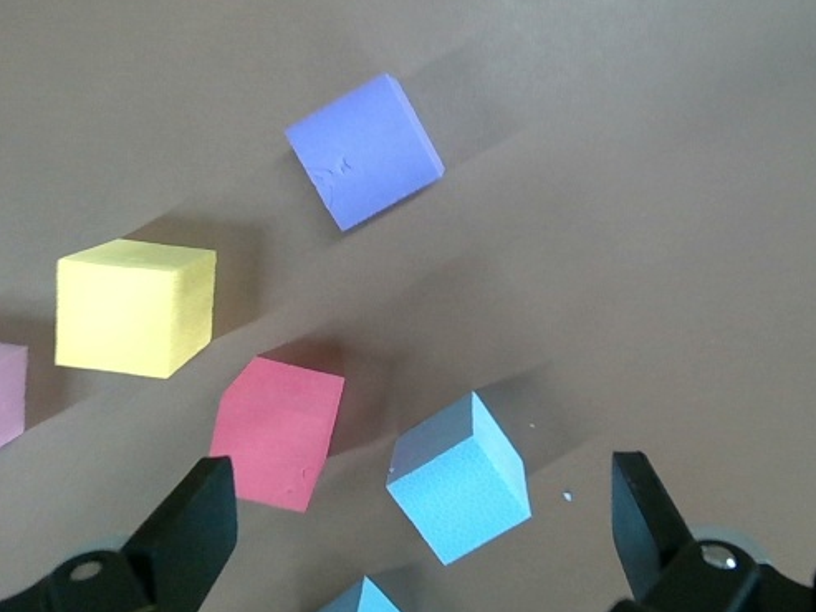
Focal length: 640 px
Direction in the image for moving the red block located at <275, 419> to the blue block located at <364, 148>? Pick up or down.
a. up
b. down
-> a.
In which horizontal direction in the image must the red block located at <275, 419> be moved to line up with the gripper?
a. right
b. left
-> a.
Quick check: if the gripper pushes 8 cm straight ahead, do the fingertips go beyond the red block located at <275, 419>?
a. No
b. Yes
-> a.
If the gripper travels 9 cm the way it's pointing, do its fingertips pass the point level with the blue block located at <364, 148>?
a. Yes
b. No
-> b.
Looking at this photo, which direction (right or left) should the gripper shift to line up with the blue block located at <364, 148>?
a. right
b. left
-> b.
